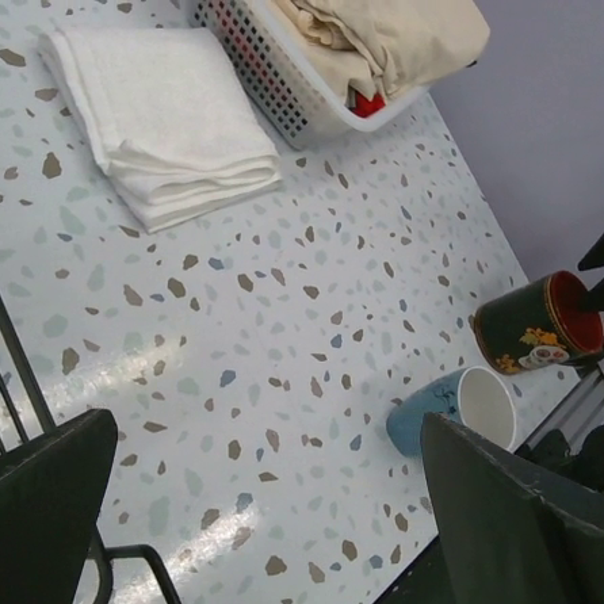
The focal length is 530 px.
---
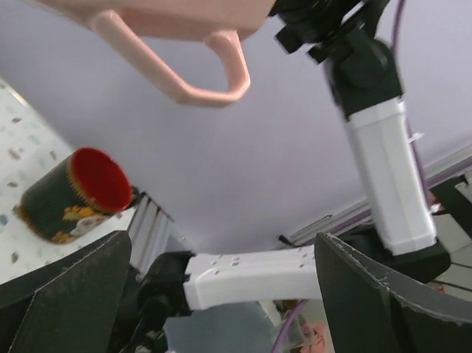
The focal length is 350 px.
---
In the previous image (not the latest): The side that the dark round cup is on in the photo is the right.
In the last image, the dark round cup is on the left.
